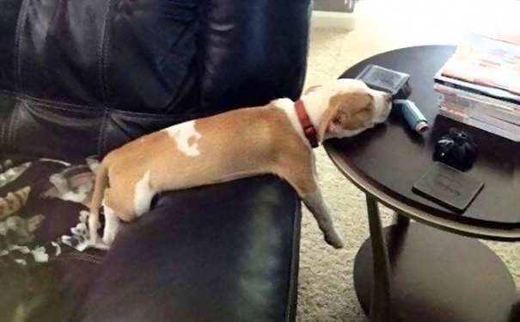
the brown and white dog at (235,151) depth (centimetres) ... 158.1
